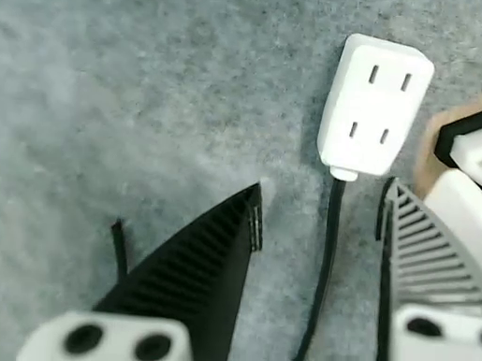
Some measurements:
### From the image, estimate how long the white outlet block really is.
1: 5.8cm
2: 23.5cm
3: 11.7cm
1

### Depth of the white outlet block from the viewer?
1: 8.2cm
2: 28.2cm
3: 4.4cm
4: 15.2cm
4

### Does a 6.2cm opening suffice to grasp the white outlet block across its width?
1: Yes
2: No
1

